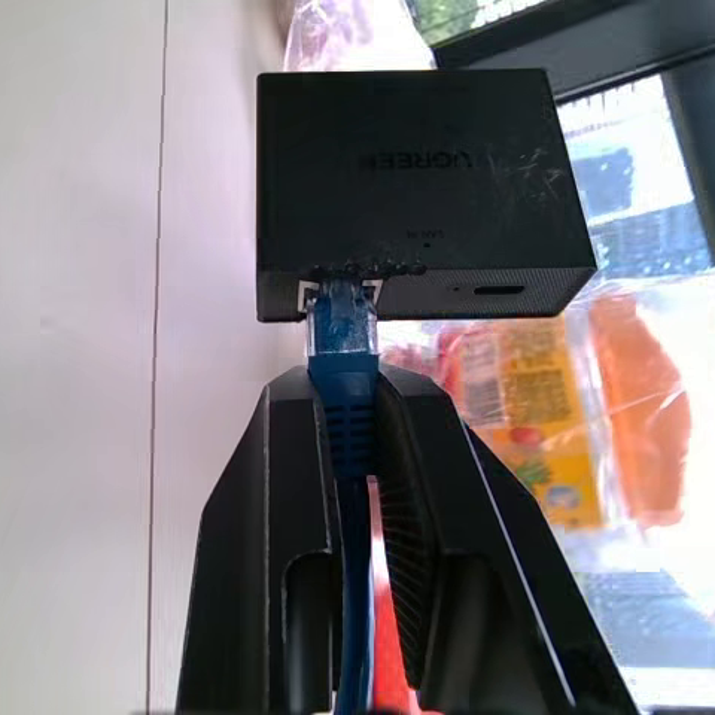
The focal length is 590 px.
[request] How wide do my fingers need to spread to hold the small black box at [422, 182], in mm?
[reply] 52 mm
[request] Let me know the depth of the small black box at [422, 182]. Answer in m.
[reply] 0.095 m
